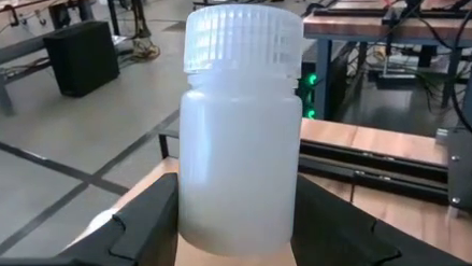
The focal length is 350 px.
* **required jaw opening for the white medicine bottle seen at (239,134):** 0.032 m.
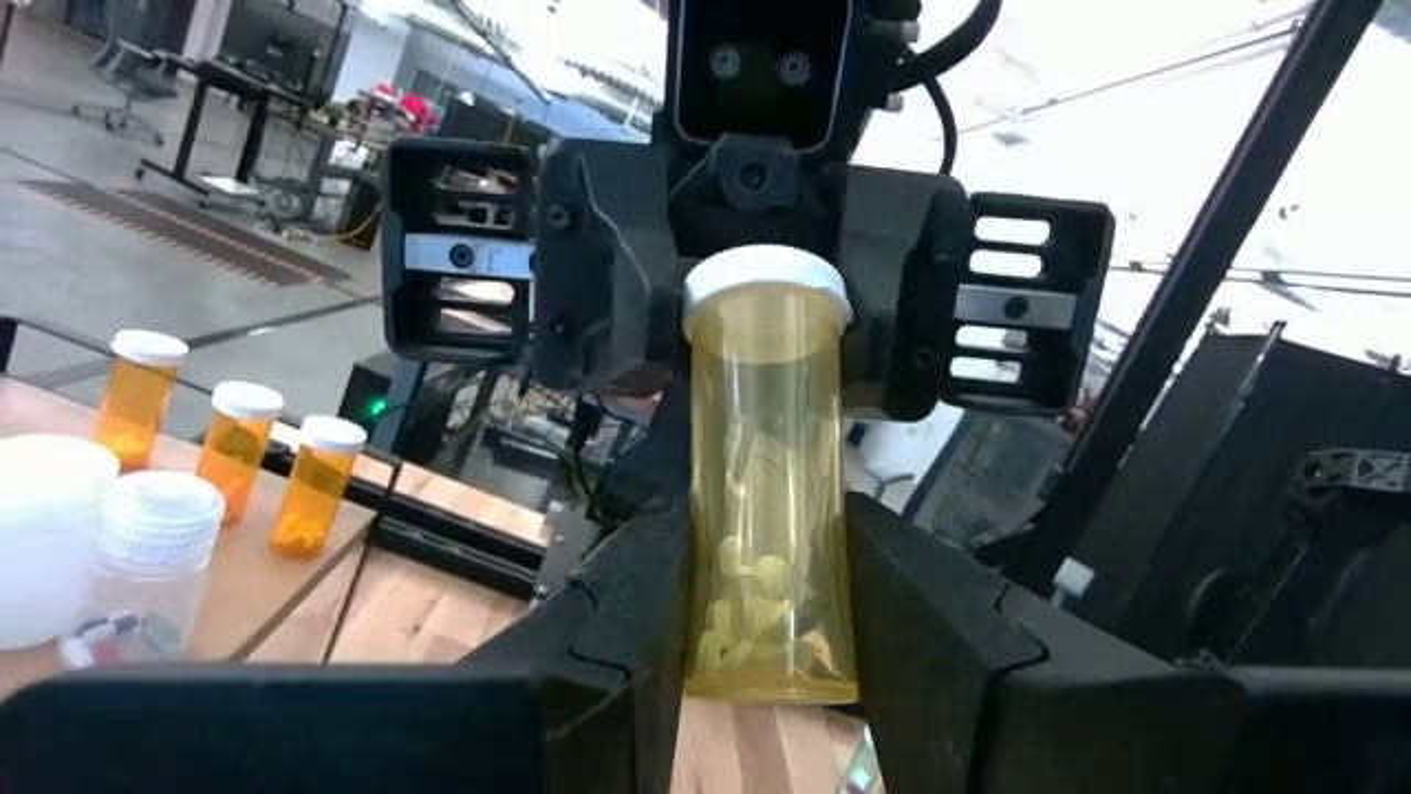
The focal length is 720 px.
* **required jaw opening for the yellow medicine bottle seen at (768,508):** 0.021 m.
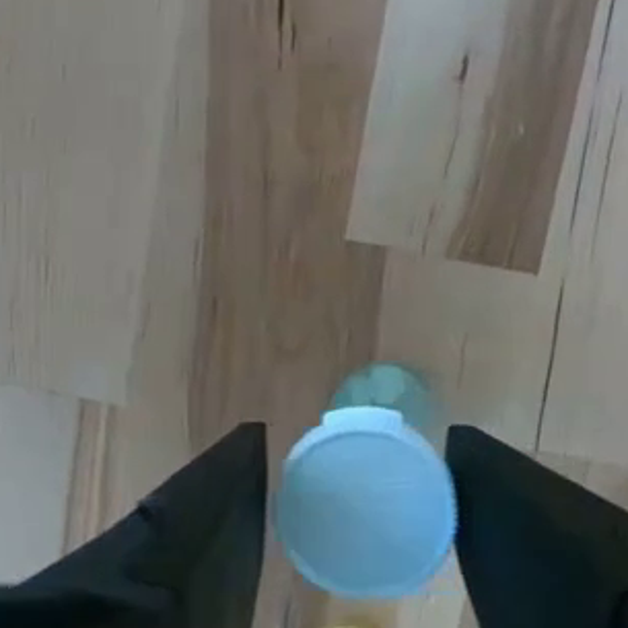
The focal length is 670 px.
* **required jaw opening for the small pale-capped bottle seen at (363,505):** 0.025 m.
